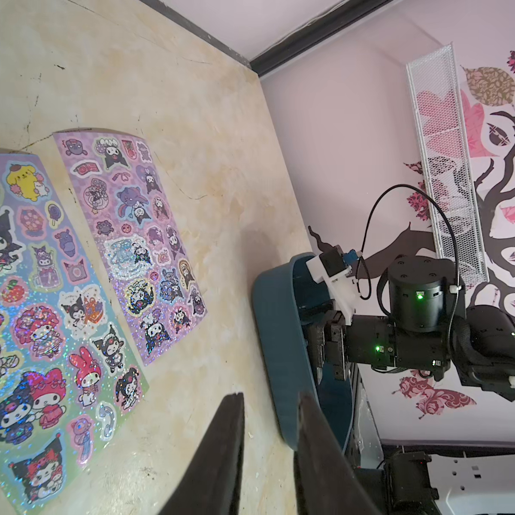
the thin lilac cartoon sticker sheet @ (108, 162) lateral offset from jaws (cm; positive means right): -12.3
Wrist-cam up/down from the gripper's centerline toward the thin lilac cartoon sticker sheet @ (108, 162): up
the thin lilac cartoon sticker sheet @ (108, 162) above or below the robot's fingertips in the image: above
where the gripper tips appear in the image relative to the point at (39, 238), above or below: below
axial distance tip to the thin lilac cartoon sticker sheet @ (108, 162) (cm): 16.9
